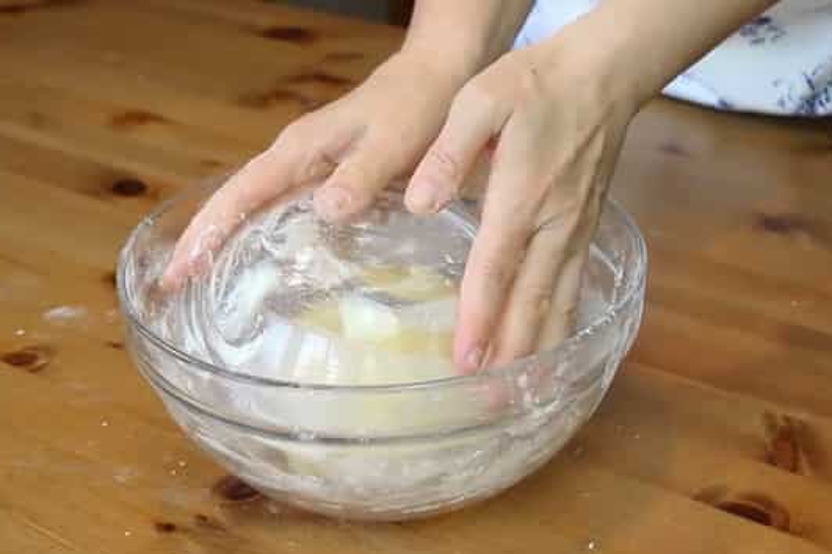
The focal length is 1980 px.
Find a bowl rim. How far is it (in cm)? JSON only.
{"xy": [408, 385], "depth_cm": 86.1}
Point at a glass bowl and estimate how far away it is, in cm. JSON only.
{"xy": [389, 421], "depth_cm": 87.5}
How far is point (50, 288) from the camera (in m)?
1.122
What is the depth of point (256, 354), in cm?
94.9
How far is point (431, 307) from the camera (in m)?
0.967
